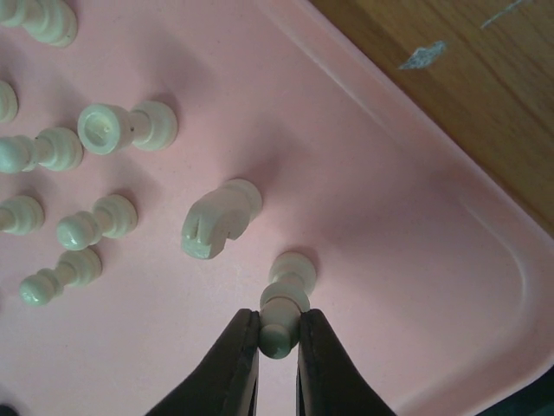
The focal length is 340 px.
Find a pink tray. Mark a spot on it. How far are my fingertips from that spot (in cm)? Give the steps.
Where the fingertips would meet: at (281, 327), depth ≈ 9.5 cm
Pink tray: at (434, 292), depth ≈ 11.4 cm
Ahead = object depth − fingertip depth = 11.4 − 9.5 = 1.9 cm
Right of the fingertips ≈ 5.2 cm
Down from the fingertips ≈ -0.5 cm
Straight-line distance = √(ahead² + right² + down²) = √(1.9² + 5.2² + (-0.5)²) = 5.6 cm
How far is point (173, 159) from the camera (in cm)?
12.2
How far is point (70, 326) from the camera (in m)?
0.153
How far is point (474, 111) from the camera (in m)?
0.101
